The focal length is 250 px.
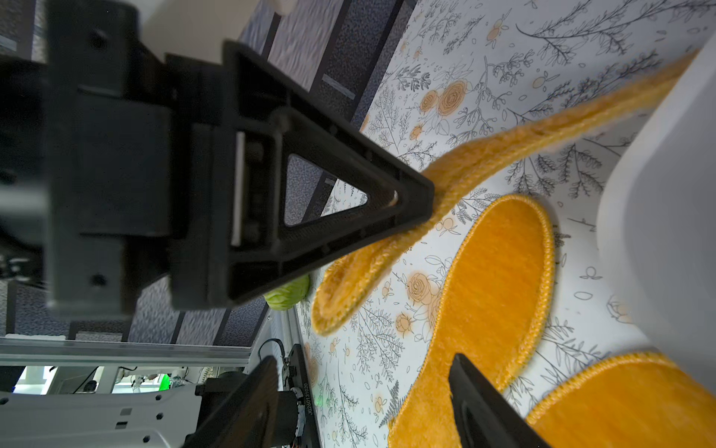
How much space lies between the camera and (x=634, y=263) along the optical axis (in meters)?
0.085

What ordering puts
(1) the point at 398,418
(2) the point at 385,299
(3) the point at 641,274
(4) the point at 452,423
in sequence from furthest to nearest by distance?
(2) the point at 385,299, (1) the point at 398,418, (4) the point at 452,423, (3) the point at 641,274

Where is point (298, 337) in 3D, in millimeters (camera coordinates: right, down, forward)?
(-117, 194, 466)

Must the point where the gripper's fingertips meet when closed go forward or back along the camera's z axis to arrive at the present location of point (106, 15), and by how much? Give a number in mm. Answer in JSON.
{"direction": "back", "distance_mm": 47}

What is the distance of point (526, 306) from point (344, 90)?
17.92 inches

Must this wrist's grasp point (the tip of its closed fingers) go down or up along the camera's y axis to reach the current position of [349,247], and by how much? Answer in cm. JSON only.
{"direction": "up", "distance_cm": 4.4}

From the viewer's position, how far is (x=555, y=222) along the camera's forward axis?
6.66 inches

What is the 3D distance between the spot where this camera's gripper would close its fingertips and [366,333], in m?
0.219

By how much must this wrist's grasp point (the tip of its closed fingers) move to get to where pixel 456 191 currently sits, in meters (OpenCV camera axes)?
(0.042, -0.065, 0.018)

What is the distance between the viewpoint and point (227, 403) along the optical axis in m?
0.072

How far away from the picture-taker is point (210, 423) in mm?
65

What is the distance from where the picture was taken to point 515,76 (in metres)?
0.223

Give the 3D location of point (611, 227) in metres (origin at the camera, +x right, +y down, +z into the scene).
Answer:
(0.093, 0.000, 0.092)

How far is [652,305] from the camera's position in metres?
0.079

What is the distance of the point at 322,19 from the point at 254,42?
0.119 m

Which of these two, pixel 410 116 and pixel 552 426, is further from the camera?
pixel 410 116

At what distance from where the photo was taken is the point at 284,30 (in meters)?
0.411

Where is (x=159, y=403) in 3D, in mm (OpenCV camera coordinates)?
(-224, 183, 278)

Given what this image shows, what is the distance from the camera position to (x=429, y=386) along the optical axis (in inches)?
8.03

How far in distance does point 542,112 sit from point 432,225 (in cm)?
16.2

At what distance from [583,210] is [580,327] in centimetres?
6.7

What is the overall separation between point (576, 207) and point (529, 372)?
4.07 inches

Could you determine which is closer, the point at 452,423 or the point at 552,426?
the point at 552,426

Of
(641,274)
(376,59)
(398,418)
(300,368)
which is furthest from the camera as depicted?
(376,59)

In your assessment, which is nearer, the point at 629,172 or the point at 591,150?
the point at 629,172

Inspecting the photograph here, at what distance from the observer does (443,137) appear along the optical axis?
0.279 metres

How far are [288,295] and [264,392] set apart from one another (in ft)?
1.187
